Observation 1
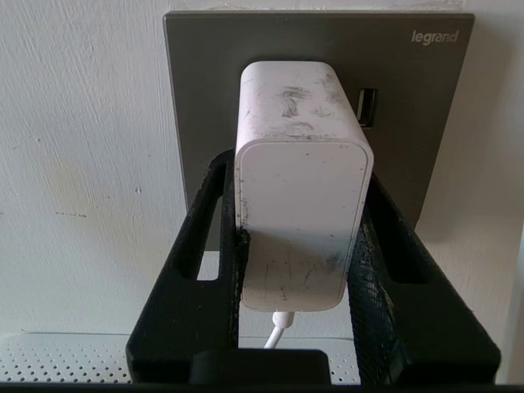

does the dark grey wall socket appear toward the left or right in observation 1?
Right.
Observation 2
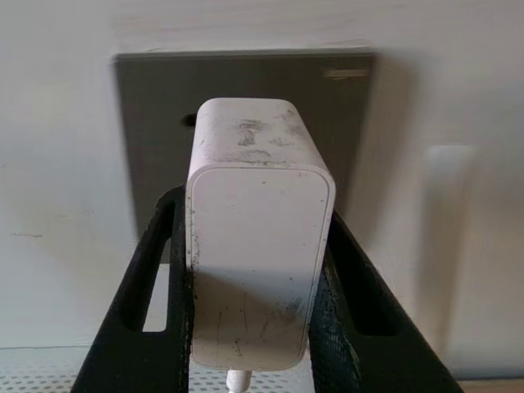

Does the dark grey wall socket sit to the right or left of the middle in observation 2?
Left.
